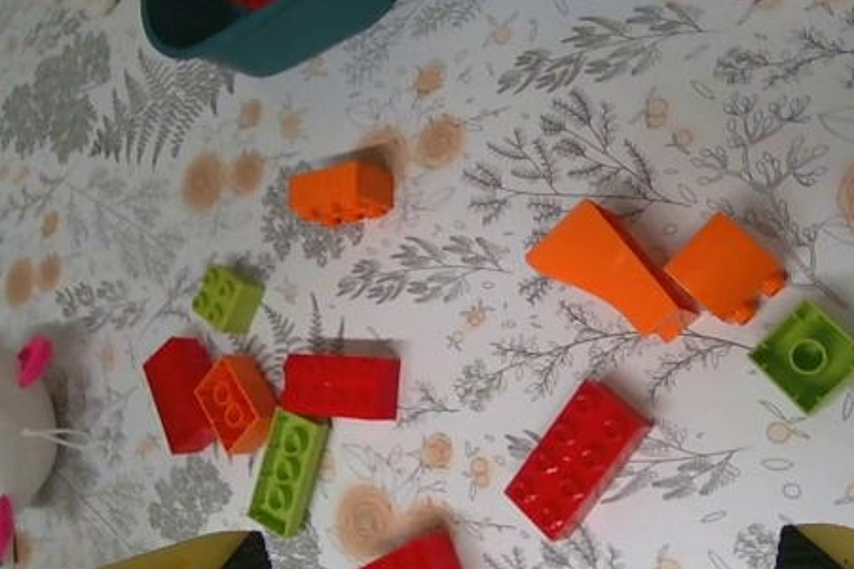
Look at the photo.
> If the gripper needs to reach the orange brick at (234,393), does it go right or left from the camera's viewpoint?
left
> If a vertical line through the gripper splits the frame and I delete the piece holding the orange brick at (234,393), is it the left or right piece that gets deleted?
left
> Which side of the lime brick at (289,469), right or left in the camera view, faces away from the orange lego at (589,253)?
left
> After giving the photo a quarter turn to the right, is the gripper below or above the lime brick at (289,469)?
below
